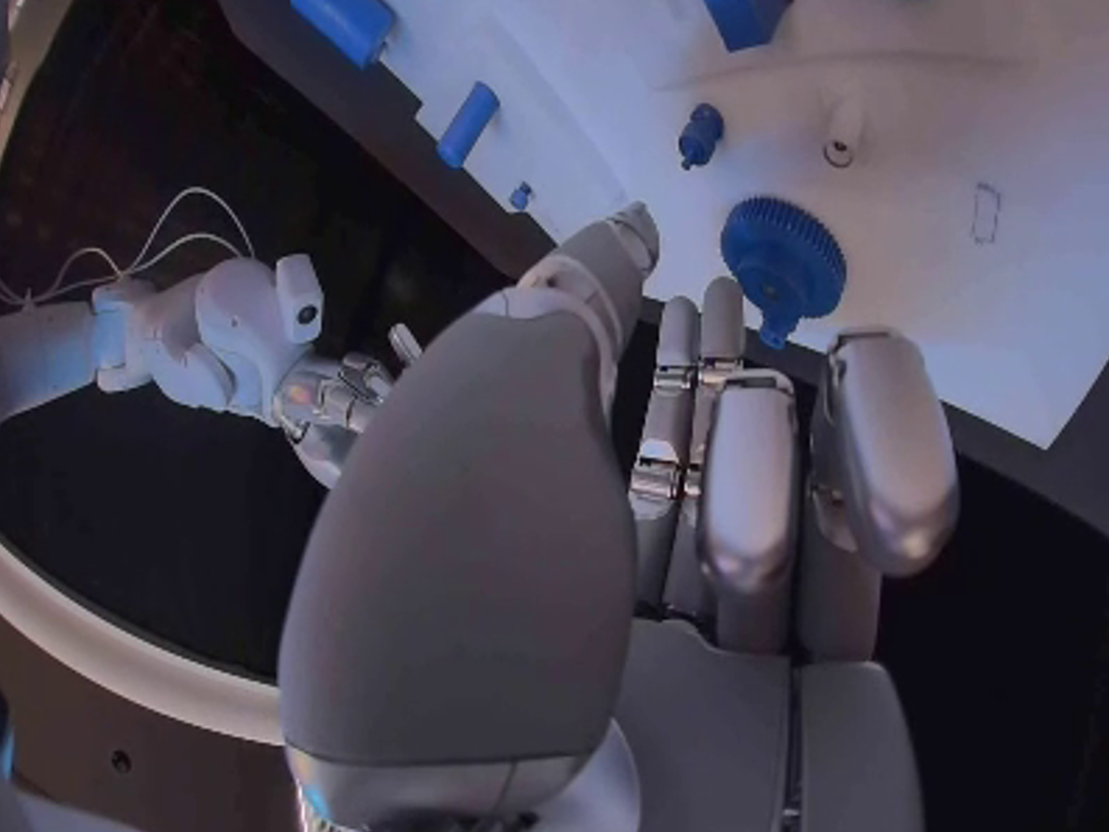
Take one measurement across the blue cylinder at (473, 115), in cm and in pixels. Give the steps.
Real size ≈ 3.9 cm
Edges: (444, 162), (490, 89)
Apparent size = √((490 − 444)² + (162 − 89)²) = 86 px
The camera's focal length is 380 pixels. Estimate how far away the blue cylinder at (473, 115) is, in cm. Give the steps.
Distance from the camera = focal length × real size / apparent size = 380 × 3.9 / 86 = 17.2 cm
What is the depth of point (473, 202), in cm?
45.5
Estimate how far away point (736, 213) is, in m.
0.15
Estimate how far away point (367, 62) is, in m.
0.17
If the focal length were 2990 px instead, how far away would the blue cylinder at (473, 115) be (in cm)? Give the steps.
Distance from the camera = focal length × real size / apparent size = 2990 × 3.9 / 86 = 135.6 cm
